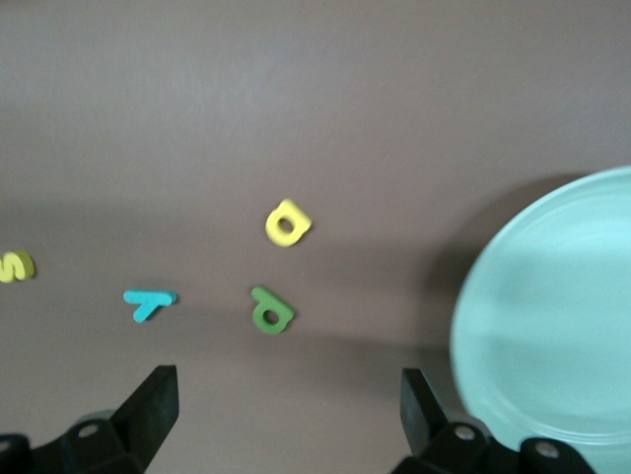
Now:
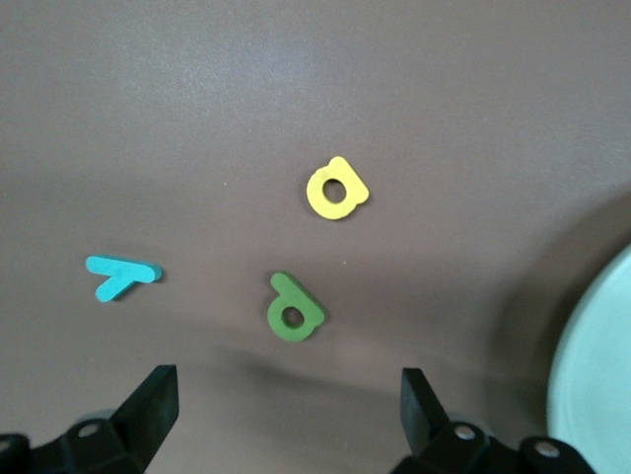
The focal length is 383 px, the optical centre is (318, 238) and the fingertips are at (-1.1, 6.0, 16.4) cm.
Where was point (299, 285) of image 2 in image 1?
[272, 293]
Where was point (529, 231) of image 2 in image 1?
[432, 232]
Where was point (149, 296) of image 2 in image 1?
[170, 315]
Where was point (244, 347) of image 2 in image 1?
[239, 343]
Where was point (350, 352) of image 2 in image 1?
[315, 337]
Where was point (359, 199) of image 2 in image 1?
[304, 229]
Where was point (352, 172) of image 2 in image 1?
[297, 209]
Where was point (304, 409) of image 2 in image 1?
[288, 383]
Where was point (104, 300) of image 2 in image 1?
[139, 321]
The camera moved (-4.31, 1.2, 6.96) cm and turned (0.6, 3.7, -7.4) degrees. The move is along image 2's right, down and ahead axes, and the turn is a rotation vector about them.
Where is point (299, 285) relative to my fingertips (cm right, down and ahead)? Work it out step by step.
Same point in image 1: (272, 293)
Lens distortion: small
Without the rotation = (272, 293) rotated by (-0.6, -3.7, 7.4) degrees = (240, 290)
Shift in x = 240 − 299 = -59 px
Pixels from centre = 240 − 318 = -78 px
Depth = (focal length × move right − pixels from centre × move ahead) / shift = (383 × (-4.31) − (-78) × 6.96) / (-59) = (-1650.73 − (-542.88)) / (-59) = -1107.85 / (-59) = 18.8 cm
Right of the camera = (x − centre x) × depth / focal length = (299 − 318) × 18.8 / 383 = -0.9 cm
Down from the camera = (y − centre y) × depth / focal length = (285 − 238) × 18.8 / 383 = 2.3 cm
Offset = (right, down, depth) − fingertips = (-0.9, 2.3, 18.8) − (-1.1, 6.0, 16.4) = (0.2, -3.7, 2.4) cm
Between the fingers? no
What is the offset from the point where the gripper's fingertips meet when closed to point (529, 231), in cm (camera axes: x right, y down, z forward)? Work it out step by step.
Same point in image 1: (432, 232)
Lens distortion: small
Without the rotation = (432, 232) rotated by (-0.6, -3.7, 7.4) degrees = (405, 249)
Shift in x = 405 − 529 = -124 px
Pixels from centre = 405 − 318 = 87 px
Depth = (focal length × move right − pixels from centre × move ahead) / shift = (383 × (-4.31) − 87 × 6.96) / (-124) = (-1650.73 − 605.52) / (-124) = -2256.25 / (-124) = 18.2 cm
Right of the camera ≈ 10.2 cm
Down from the camera ≈ -0.3 cm
Offset = (right, down, depth) − fingertips = (10.2, -0.3, 18.2) − (-1.1, 6.0, 16.4) = (11.3, -6.3, 1.8) cm
Between the fingers? no
